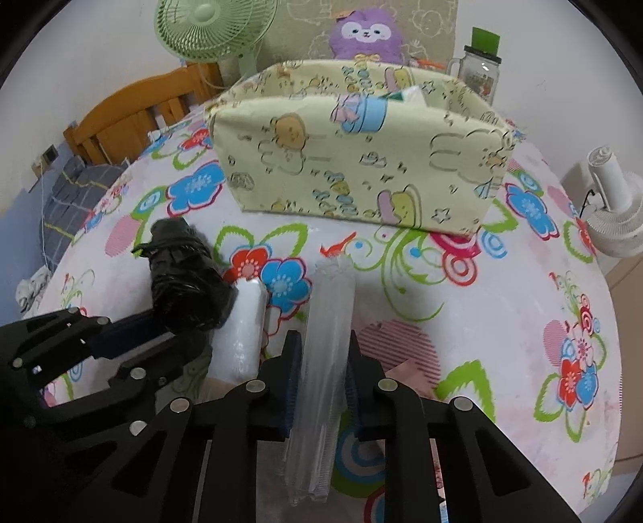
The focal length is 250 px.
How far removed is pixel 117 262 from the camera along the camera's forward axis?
188mm

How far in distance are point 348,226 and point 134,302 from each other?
0.615 ft

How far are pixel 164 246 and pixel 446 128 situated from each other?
17.6cm

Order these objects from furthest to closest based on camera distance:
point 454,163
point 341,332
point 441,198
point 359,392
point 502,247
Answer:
point 502,247 → point 441,198 → point 454,163 → point 341,332 → point 359,392

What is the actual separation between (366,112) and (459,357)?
0.487 feet

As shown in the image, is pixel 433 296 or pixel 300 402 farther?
pixel 433 296

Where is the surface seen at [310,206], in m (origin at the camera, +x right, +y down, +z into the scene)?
(-0.007, -0.050, 0.177)

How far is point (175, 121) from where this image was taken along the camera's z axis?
1.812 feet

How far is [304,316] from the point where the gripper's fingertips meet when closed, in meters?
0.03

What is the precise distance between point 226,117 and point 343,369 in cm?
14.6

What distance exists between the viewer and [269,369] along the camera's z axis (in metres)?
0.09

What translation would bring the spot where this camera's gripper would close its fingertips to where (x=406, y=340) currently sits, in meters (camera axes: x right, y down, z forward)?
(0.050, 0.002, 0.008)

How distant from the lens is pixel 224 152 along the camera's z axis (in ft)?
0.46

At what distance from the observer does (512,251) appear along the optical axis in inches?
6.46

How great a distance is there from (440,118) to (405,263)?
0.10m

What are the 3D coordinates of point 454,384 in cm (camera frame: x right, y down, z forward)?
(7.9, 6.4, 12.0)

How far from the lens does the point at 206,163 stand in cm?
25.9

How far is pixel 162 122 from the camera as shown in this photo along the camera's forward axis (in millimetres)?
577

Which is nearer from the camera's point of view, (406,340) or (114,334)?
(114,334)

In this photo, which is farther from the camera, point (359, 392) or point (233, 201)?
point (233, 201)

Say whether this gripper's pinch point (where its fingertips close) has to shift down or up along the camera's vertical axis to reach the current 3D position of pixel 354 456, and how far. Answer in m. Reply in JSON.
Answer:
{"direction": "down", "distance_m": 0.059}

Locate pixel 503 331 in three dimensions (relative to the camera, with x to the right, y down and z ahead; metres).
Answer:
(0.126, 0.038, 0.132)

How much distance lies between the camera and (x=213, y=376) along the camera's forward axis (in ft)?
0.39

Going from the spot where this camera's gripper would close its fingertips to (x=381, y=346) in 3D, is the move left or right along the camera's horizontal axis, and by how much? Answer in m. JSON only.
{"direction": "right", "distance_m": 0.035}

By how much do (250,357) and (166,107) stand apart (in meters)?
0.79

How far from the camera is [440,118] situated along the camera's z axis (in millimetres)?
98

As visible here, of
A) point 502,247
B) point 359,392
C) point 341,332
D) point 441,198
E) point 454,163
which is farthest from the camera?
point 502,247
